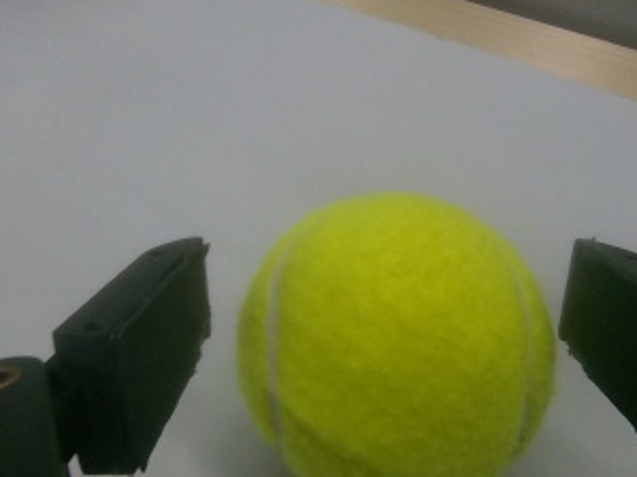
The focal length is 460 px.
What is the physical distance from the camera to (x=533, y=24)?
11.72 inches

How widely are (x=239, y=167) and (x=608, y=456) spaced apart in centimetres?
15.5

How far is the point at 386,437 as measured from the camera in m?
0.075

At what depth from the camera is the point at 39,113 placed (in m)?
0.208

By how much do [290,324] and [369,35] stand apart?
21.3 cm

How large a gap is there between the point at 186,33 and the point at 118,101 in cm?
6.4

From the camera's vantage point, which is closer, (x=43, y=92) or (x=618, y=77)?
(x=43, y=92)

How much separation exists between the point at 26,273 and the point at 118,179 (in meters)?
0.047

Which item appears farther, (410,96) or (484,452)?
(410,96)

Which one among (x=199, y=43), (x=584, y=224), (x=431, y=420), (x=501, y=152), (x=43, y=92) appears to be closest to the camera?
(x=431, y=420)

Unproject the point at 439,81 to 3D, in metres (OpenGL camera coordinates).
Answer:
(0.060, 0.077, -0.224)

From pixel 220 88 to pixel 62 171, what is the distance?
78 millimetres

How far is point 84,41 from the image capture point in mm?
244

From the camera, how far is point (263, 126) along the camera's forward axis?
20.3 centimetres

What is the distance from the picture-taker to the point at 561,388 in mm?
133

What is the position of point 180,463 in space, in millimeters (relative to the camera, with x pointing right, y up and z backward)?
(-36, -58, -122)

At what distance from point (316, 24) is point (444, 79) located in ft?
0.270

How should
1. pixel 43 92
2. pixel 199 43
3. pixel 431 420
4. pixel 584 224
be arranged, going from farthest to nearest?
pixel 199 43
pixel 43 92
pixel 584 224
pixel 431 420

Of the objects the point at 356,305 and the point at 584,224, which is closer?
the point at 356,305

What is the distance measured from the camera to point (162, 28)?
25.2cm

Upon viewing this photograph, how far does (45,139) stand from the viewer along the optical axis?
0.648ft

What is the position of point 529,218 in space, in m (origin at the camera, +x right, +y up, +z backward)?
(0.080, 0.008, -0.172)

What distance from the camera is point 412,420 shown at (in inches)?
2.95
